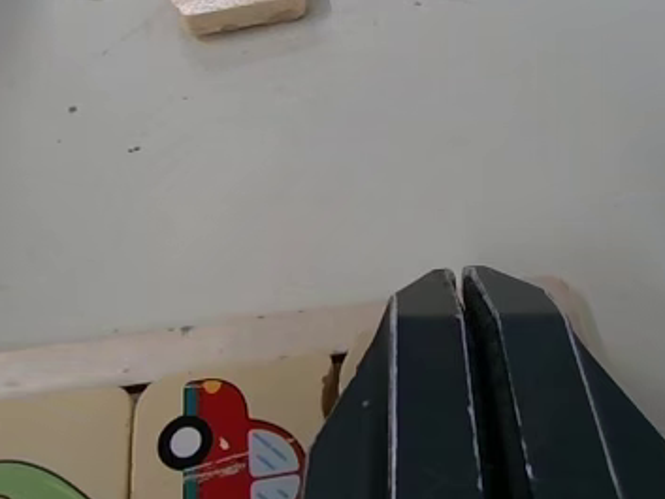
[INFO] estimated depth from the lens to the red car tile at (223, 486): 95 mm
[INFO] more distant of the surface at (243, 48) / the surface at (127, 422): the surface at (243, 48)
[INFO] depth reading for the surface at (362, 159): 129 mm
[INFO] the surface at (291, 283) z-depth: 117 mm
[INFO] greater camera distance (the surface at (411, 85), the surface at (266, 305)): the surface at (411, 85)
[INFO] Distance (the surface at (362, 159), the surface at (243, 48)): 38 mm
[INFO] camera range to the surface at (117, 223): 127 mm
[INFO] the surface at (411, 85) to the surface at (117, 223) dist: 58 mm
